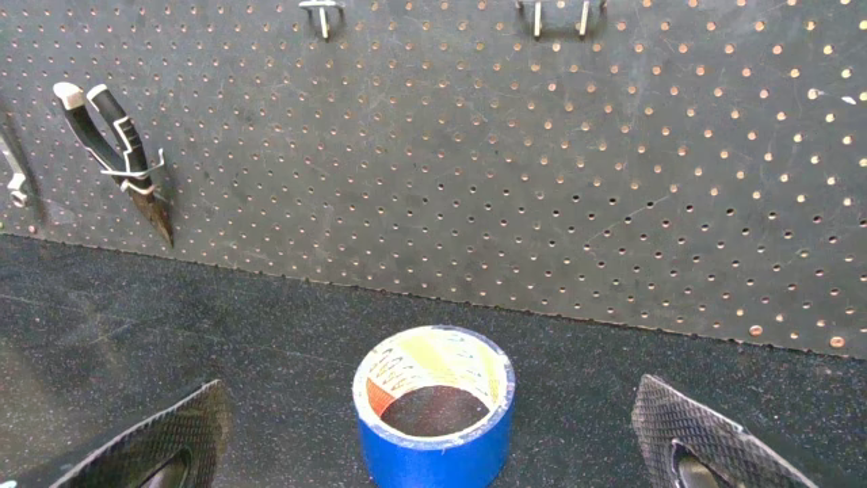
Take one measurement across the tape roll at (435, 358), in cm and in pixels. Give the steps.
True size: about 8.1 cm
Opposite edges: (355, 406), (511, 406)
Size in the image = 511 - 355 = 156 px
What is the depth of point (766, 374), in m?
0.31
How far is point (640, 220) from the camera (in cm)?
31.8
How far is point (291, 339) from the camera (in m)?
0.35
